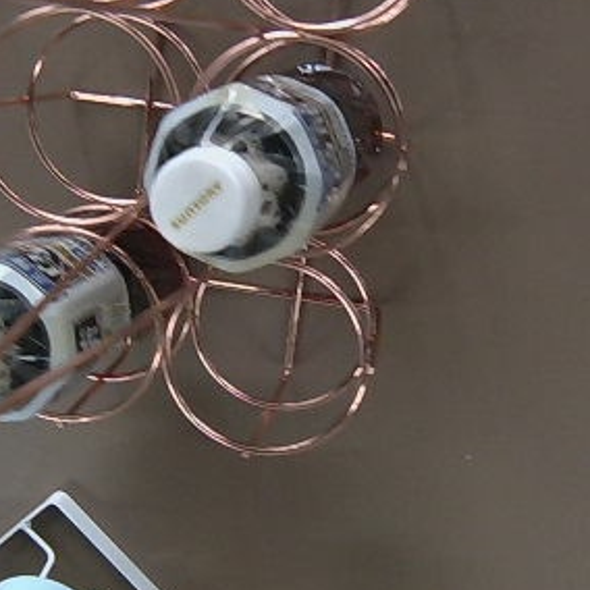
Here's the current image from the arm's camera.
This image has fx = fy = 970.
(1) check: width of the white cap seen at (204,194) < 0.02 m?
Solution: Nope
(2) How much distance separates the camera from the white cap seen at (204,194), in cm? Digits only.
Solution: 31.0
